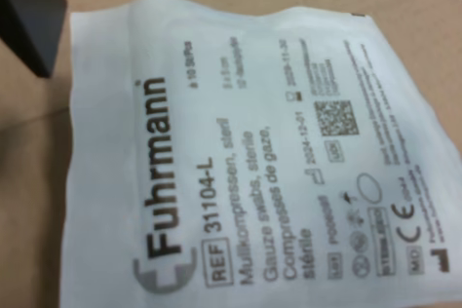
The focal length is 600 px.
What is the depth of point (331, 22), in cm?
14.2
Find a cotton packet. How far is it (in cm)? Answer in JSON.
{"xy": [277, 163], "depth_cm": 11.2}
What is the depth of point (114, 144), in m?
0.111
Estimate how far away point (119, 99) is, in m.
0.117
